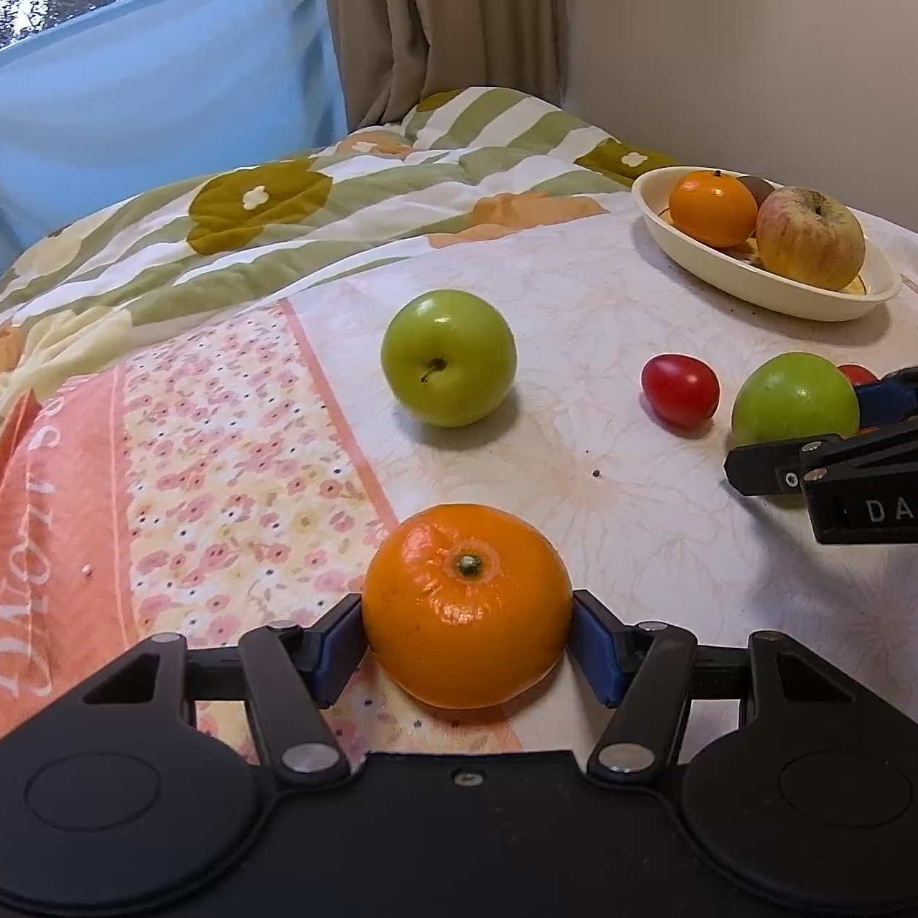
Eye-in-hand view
If a crop mistakenly cut the brown kiwi out of the photo, which half was kept, left or right?
A. right
B. left
B.
To reach the brown kiwi from the image centre, should the gripper move away from or towards the image's right edge?
A. away from
B. towards
B.
Cropping in from just one edge, from which edge, bottom or top, would the orange at 468,598 survive longer than the brown kiwi?
A. bottom
B. top
B.
Suppose the lens is sharp at the distance of the orange at 468,598. Is the green apple at 448,346 blurry from being in front of the focus or behind the focus?
A. behind the focus
B. in front of the focus
A.
